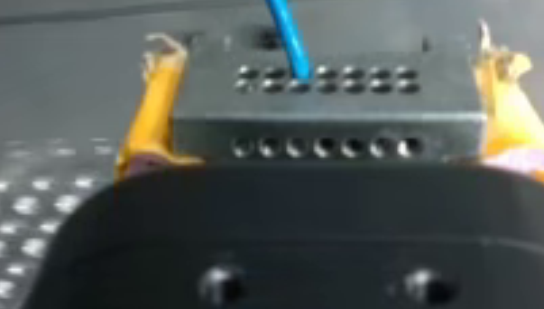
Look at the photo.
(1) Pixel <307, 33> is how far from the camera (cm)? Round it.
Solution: 31 centimeters
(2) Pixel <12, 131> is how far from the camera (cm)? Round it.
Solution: 35 centimeters
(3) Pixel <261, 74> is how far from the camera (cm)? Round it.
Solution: 13 centimeters
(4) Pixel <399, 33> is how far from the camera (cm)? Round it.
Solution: 30 centimeters
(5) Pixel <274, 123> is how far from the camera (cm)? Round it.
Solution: 12 centimeters
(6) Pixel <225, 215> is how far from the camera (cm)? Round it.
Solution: 9 centimeters
